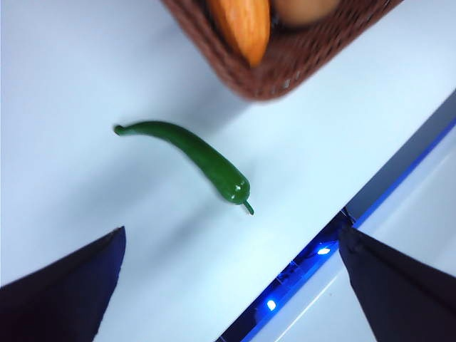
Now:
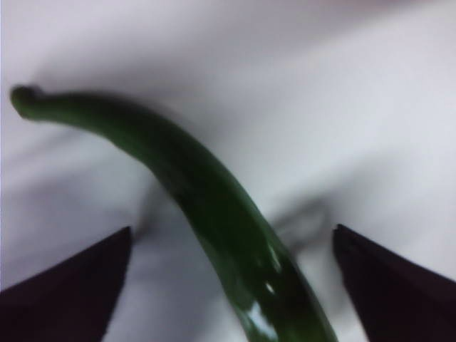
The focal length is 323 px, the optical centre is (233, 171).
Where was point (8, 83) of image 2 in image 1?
[102, 122]
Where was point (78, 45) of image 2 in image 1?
[126, 102]
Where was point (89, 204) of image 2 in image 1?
[145, 162]
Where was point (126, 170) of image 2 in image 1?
[157, 145]
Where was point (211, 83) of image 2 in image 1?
[182, 104]
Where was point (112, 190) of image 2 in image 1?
[153, 154]
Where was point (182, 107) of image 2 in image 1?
[173, 115]
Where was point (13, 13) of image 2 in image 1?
[97, 95]
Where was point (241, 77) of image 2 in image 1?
[194, 98]
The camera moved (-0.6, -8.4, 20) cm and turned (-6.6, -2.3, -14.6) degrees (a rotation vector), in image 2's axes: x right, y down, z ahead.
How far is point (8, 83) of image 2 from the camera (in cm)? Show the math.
In image 1: (102, 122)
Lens distortion: small
Without the rotation = (102, 122) rotated by (6.6, 2.3, 14.6) degrees = (135, 54)
Shift in x = 135 - 8 = 127 px
Pixels from centre = 135 - 233 = -98 px
Depth = (focal length * move right - pixels from centre * move ahead) / shift = (323 * (-0.6) - (-98) * 20) / 127 = (-193.8 - (-1960)) / 127 = 1766.2 / 127 = 13.9 cm
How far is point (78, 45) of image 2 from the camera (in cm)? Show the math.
In image 1: (126, 102)
Lens distortion: small
Without the rotation = (126, 102) rotated by (6.6, 2.3, 14.6) degrees = (163, 39)
Shift in x = 163 - 78 = 85 px
Pixels from centre = 163 - 233 = -70 px
Depth = (focal length * move right - pixels from centre * move ahead) / shift = (323 * (-0.6) - (-70) * 20) / 85 = (-193.8 - (-1400)) / 85 = 1206.2 / 85 = 14.2 cm
